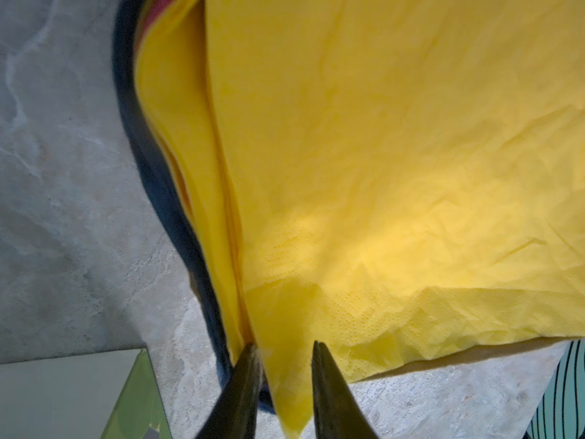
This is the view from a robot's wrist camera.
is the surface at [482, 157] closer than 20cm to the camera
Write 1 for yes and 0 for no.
1
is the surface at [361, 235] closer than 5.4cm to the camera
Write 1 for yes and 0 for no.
0
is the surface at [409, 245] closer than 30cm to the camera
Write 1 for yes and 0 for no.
1
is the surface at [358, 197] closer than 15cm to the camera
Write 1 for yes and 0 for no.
1
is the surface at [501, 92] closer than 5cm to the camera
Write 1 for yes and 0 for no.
0
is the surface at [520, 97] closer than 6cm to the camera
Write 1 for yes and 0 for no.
0
